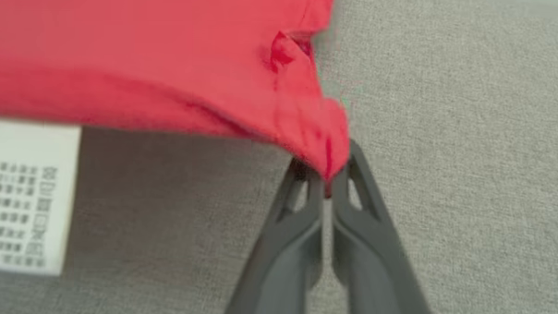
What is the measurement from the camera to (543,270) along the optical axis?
7.89 inches

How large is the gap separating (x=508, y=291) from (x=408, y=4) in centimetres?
24.1

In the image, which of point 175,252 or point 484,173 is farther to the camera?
point 484,173

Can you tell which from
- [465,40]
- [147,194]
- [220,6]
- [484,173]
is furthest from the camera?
[465,40]

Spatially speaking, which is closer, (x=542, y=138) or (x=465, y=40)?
(x=542, y=138)

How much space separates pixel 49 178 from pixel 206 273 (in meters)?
0.098

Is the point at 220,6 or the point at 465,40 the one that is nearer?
the point at 220,6

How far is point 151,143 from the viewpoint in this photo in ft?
0.730

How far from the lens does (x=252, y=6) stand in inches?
11.26

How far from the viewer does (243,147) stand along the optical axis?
22.5 centimetres

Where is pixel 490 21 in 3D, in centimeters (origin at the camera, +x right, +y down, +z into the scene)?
(17.1, -10.9, 34.9)

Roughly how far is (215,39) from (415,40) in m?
0.145

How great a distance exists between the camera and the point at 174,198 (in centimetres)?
20.6

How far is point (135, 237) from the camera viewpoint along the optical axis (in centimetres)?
19.4

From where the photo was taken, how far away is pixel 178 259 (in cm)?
19.0

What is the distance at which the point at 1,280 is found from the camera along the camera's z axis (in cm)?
18.0

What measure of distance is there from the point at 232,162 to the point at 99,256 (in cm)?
6.9

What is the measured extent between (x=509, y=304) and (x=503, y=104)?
133 mm

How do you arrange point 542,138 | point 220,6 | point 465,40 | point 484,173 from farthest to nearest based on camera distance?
point 465,40 → point 220,6 → point 542,138 → point 484,173

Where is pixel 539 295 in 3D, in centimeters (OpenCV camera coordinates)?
(11.2, 6.0, 19.2)

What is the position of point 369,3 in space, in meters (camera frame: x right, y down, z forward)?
(0.072, -0.120, 0.344)

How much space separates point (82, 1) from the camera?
0.899ft
